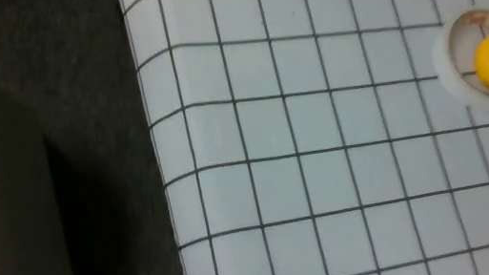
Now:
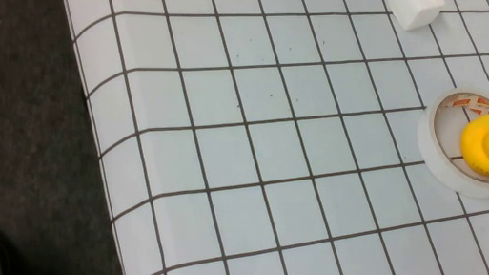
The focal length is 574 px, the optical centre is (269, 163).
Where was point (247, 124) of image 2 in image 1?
[270, 41]
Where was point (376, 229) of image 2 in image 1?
[388, 139]
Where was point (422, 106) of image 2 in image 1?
[440, 23]
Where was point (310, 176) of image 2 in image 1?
[327, 89]
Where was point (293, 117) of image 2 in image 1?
[313, 34]
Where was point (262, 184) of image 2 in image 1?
[283, 97]
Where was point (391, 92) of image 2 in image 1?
[410, 8]
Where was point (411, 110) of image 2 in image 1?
[428, 27]
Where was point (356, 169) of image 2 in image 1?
[371, 83]
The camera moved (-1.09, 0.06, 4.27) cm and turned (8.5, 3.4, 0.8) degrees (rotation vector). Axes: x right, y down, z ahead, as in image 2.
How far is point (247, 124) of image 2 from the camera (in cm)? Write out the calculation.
Match in image 1: (270, 41)
Lens distortion: small
Without the rotation = (270, 41) rotated by (-8.5, -3.4, -0.8) degrees = (235, 128)
Shift in x = 235 - 247 = -12 px
Pixels from centre = 235 - 269 = -34 px
Depth = (focal length · move right - pixels from centre · move ahead) / shift = (574 · (-1.09) - (-34) · 4.27) / (-12) = (-625.66 - (-145.18)) / (-12) = -480.48 / (-12) = 40.0 cm
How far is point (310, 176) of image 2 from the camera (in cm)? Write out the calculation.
Match in image 1: (327, 89)
Lens distortion: small
Without the rotation = (327, 89) rotated by (-8.5, -3.4, -0.8) degrees = (292, 174)
Shift in x = 292 - 310 = -18 px
Pixels from centre = 292 - 269 = 23 px
Depth = (focal length · move right - pixels from centre · move ahead) / shift = (574 · (-1.09) - 23 · 4.27) / (-18) = (-625.66 - 98.21) / (-18) = -723.87 / (-18) = 40.2 cm
